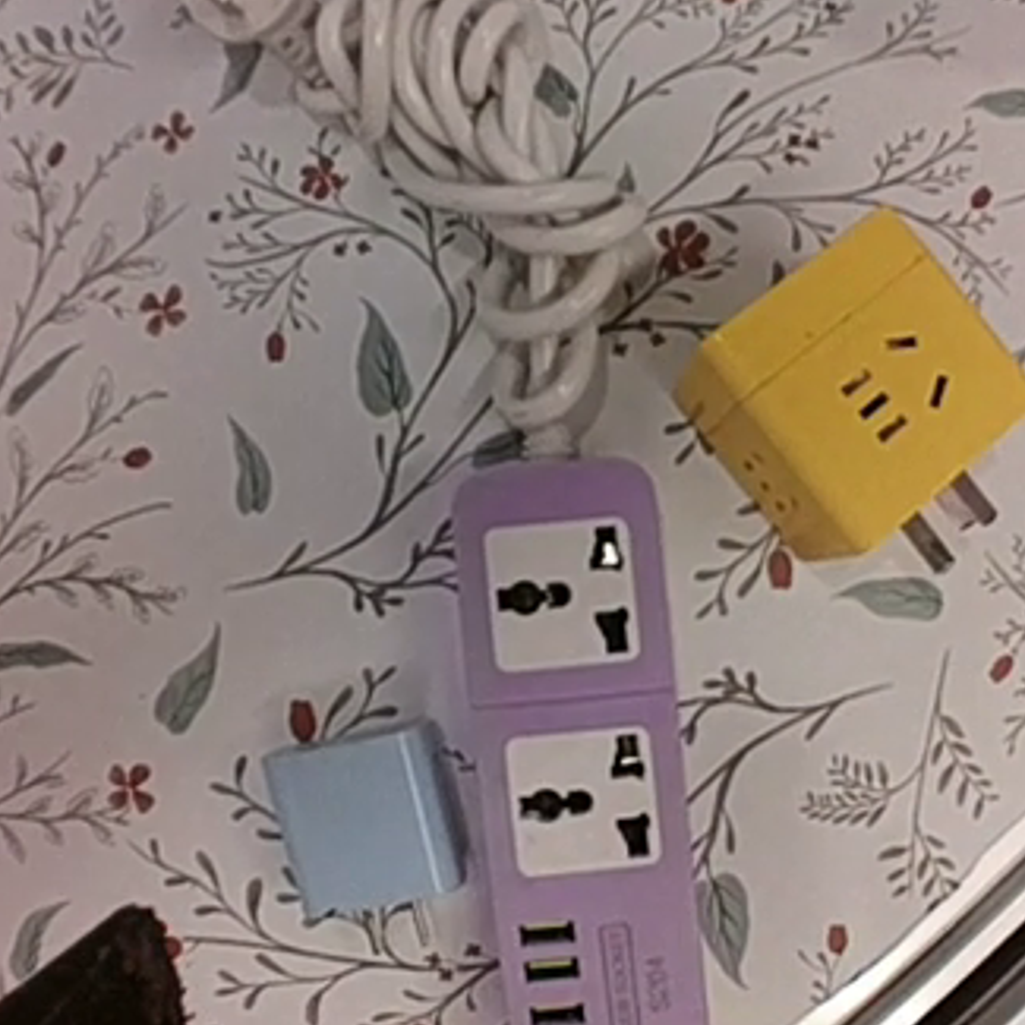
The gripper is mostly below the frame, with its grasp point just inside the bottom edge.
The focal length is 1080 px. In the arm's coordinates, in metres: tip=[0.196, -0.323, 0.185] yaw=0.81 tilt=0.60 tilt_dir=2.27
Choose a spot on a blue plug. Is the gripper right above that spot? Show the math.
Blue plug: at (367, 831)
Spot straight below the gripper: (572, 765)
Gap right in the picture ≈ -0.049 m
Gap up in the picture ≈ -0.017 m
Picture right, in the arm's axes = (cos(yaw), sin(yaw)) = (cos(0.81), sin(0.81)) = (0.689, 0.724)
Picture up, in the arm's axes = (-sin(yaw), cos(yaw)) = (-0.724, 0.689)
Move = gap right × picture right + gap up × picture up = -0.049 × (0.689, 0.724) + (-0.017) × (-0.724, 0.689) = (-0.021, -0.047) m
Target = tip + move = (0.196, -0.323) + (-0.021, -0.047) = (0.175, -0.370) m
Distance to move = √((-0.021)² + (-0.047)²) = 0.051 m
Lined up (within 0.02 m)? 0.051 ≥ 0.02, so no
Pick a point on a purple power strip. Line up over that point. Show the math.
Purple power strip: at (581, 767)
Spot straight below the gripper: (572, 765)
Gap right in the picture ≈ 0.003 m
Gap up in the picture ≈ 0.000 m
Picture right, in the arm's axes = (cos(yaw), sin(yaw)) = (cos(0.81), sin(0.81)) = (0.689, 0.724)
Picture up, in the arm's axes = (-sin(yaw), cos(yaw)) = (-0.724, 0.689)
Move = gap right × picture right + gap up × picture up = 0.003 × (0.689, 0.724) + 0.000 × (-0.724, 0.689) = (0.002, 0.002) m
Target = tip + move = (0.196, -0.323) + (0.002, 0.002) = (0.198, -0.321) m
Distance to move = √(0.002² + 0.002²) = 0.003 m
Lined up to begin with (within 0.02 m)? 0.003 < 0.02, so yes
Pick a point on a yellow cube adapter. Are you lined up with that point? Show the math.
Yellow cube adapter: at (859, 421)
Spot straight below the gripper: (572, 765)
Gap right in the picture ≈ 0.061 m
Gap up in the picture ≈ 0.078 m
Picture right, in the arm's axes = (cos(yaw), sin(yaw)) = (cos(0.81), sin(0.81)) = (0.689, 0.724)
Picture up, in the arm's axes = (-sin(yaw), cos(yaw)) = (-0.724, 0.689)
Move = gap right × picture right + gap up × picture up = 0.061 × (0.689, 0.724) + 0.078 × (-0.724, 0.689) = (-0.014, 0.098) m
Target = tip + move = (0.196, -0.323) + (-0.014, 0.098) = (0.182, -0.225) m
Distance to move = √((-0.014)² + 0.098²) = 0.099 m
Lined up (within 0.02 m)? 0.099 ≥ 0.02, so no
